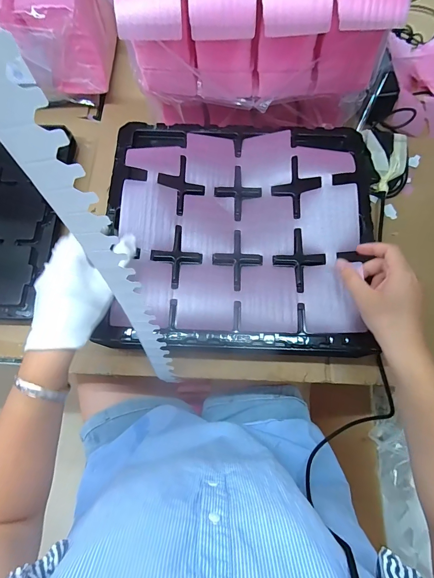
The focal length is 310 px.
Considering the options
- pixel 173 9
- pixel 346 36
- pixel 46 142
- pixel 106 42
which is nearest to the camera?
pixel 46 142

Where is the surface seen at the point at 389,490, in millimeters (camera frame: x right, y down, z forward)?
(362, 423, 655)

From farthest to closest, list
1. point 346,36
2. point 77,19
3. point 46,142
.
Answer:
point 77,19 > point 346,36 > point 46,142

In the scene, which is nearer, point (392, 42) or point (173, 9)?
point (173, 9)

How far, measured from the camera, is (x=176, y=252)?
42.3 centimetres

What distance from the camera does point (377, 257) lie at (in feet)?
1.25

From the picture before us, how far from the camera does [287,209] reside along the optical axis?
43.8cm

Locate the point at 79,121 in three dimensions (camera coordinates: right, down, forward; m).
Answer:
(-0.258, -0.314, 0.585)

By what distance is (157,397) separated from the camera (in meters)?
0.60

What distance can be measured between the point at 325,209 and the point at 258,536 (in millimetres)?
367

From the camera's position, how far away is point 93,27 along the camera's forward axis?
48.2 cm

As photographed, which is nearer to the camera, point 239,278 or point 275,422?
point 239,278

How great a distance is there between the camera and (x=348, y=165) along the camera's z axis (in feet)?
1.35

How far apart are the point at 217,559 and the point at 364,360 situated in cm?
31.2

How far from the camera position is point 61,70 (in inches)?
20.41

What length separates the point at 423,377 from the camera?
1.036 ft

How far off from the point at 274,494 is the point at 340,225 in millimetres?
321

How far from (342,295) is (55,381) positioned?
0.35 metres

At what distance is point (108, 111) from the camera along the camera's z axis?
587 millimetres

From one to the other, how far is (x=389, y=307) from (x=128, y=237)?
304 millimetres

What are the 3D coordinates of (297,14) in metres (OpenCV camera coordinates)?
(0.089, -0.303, 0.343)

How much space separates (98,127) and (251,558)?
665 mm

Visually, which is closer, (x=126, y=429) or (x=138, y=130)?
(x=138, y=130)
